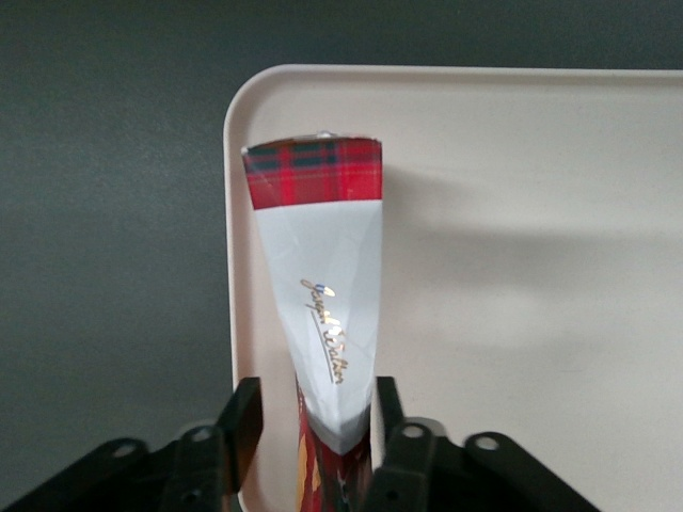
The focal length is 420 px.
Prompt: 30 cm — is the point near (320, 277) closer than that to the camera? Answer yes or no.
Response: yes

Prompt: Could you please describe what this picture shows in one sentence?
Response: A long package with a red tartan end, a white section and gold script lies on a cream-white tray on a dark surface, with two black gripper fingers at the bottom of the view.

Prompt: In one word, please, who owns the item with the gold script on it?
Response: Unknown

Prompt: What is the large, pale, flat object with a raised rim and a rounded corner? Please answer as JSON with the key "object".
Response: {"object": "tray"}

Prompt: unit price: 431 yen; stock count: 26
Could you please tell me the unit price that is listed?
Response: 431 yen

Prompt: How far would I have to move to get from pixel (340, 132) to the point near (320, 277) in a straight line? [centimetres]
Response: roughly 10.8 cm

